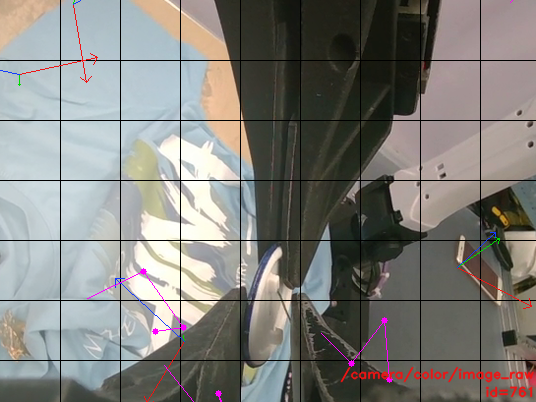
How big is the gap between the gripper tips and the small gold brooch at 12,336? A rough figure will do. 26 centimeters.
